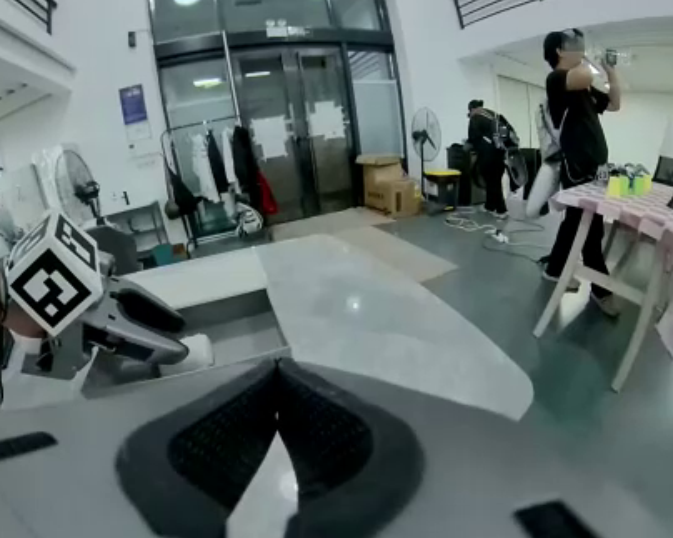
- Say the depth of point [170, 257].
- 2.39 m
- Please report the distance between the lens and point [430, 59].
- 3.08 m
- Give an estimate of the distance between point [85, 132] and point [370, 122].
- 3.81 m
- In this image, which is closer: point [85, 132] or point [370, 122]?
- point [85, 132]
